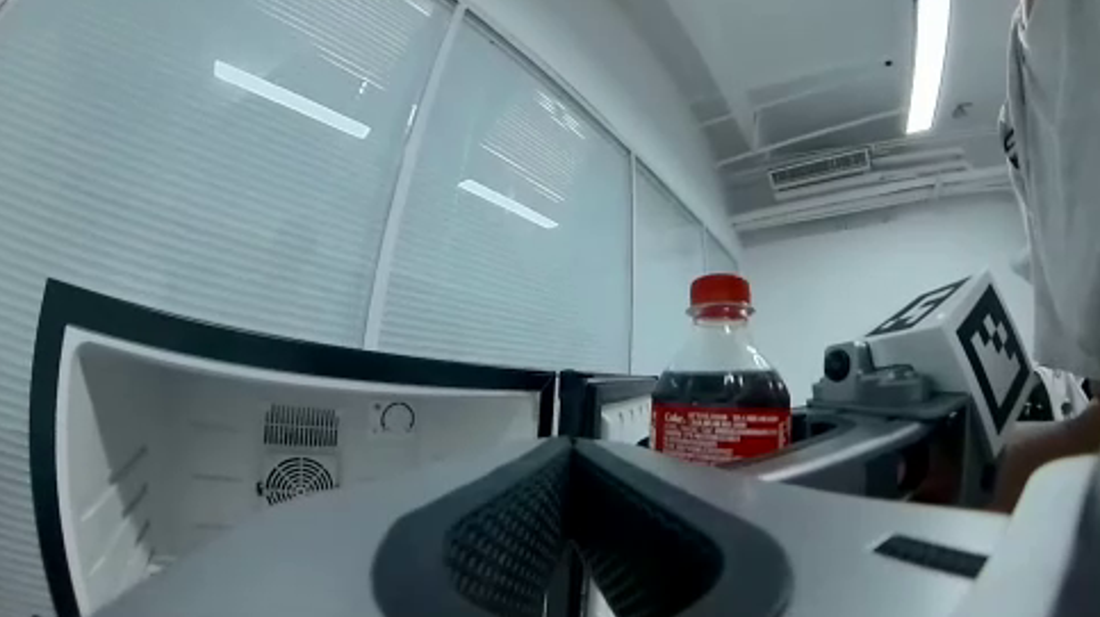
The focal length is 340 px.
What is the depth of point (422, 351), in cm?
77.5
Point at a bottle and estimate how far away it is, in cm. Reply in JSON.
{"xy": [723, 388], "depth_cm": 13.1}
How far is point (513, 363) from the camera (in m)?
0.98
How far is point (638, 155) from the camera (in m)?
1.72
